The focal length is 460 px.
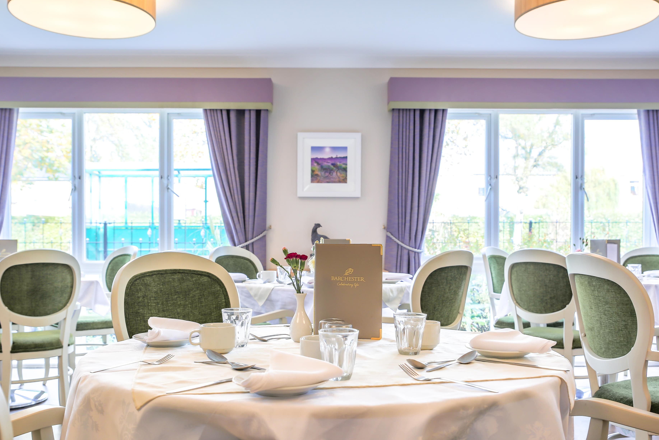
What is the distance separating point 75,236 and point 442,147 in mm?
4236

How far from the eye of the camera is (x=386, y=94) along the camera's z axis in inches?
198

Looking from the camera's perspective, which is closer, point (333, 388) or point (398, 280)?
point (333, 388)

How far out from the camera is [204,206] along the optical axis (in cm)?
523

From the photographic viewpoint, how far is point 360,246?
1.29 metres

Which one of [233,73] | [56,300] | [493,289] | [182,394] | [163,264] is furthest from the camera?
[233,73]

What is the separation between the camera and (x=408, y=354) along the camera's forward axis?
1.15 meters

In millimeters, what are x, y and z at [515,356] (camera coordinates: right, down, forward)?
(447, 327, 1112)

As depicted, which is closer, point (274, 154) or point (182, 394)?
point (182, 394)

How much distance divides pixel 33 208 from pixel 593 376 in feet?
18.2

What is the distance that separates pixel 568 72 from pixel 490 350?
4.89 meters

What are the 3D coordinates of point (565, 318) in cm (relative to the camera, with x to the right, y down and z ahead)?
(145, 61, 285)

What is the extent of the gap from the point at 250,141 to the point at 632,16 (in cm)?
344

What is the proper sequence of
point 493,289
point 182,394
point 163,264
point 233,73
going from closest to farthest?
point 182,394 < point 163,264 < point 493,289 < point 233,73

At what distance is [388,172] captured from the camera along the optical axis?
16.6ft

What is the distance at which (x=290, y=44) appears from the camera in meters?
4.66

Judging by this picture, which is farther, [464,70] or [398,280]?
[464,70]

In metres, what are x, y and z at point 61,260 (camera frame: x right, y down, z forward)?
(-1.68, 0.25, 2.87)

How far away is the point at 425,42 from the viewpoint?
181 inches

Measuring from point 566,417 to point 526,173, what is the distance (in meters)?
4.69

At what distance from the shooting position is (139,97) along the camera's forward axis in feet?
16.1

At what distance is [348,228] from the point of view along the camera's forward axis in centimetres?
505

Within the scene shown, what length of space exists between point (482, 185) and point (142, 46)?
396 cm
